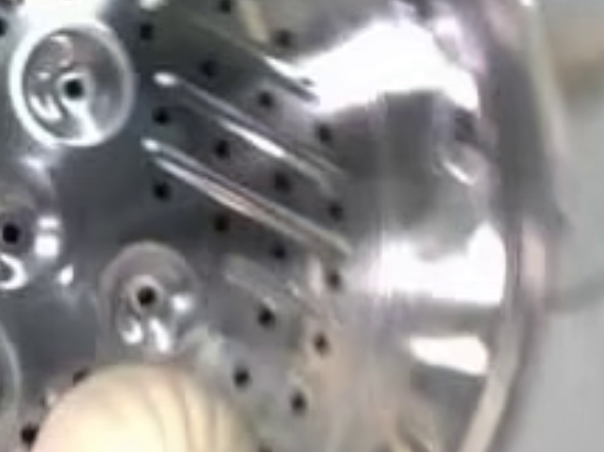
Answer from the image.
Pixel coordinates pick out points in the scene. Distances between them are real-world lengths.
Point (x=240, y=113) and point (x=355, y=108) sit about 4.0 cm from each other.
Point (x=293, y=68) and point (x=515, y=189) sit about 8.5 cm from each other.
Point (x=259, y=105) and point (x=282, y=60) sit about 1.7 cm from each other.
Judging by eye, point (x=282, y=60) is 33.4 cm from the camera.
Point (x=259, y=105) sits 33.2 cm from the camera.
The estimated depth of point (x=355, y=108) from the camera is 33.8 cm.
